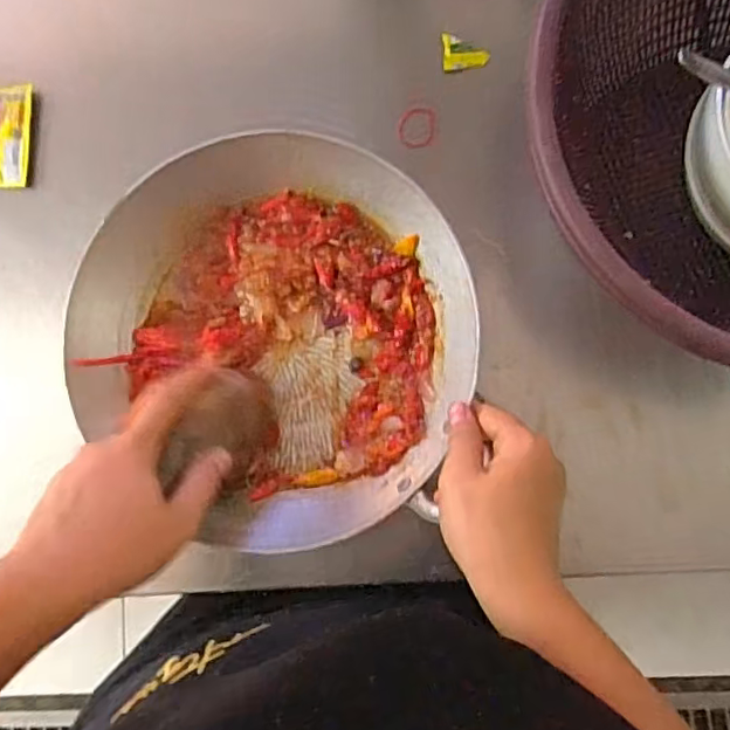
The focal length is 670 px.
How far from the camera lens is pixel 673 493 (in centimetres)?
47.6

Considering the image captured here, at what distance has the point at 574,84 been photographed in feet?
1.46

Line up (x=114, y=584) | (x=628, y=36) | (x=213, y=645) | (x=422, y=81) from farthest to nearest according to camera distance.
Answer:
(x=422, y=81) > (x=628, y=36) > (x=213, y=645) > (x=114, y=584)

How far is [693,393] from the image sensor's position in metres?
0.48

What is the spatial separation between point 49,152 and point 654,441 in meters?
0.52

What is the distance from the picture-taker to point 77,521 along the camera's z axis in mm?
350

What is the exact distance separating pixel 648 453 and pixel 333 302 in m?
0.25

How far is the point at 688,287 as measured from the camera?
1.606ft

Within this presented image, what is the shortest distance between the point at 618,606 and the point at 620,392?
1.03m

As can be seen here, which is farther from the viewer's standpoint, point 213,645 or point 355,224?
point 355,224

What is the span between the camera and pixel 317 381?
1.647 ft

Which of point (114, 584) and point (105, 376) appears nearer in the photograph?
point (114, 584)

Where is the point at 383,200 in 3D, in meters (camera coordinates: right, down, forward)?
(0.013, -0.116, 0.471)

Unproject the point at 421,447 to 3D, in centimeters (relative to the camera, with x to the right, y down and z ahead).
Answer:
(3.8, 5.6, 45.2)

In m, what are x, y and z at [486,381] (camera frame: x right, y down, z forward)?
(0.090, 0.013, 0.496)

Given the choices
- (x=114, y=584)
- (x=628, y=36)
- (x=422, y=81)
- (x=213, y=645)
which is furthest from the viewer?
(x=422, y=81)

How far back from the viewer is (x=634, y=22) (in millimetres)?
450

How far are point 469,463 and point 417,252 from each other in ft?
0.54

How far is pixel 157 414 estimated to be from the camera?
395 millimetres

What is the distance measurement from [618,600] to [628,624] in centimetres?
4.7

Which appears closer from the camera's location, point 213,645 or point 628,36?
point 213,645

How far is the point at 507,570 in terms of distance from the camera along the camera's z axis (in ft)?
1.14

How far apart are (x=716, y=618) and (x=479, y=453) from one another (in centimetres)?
109.4
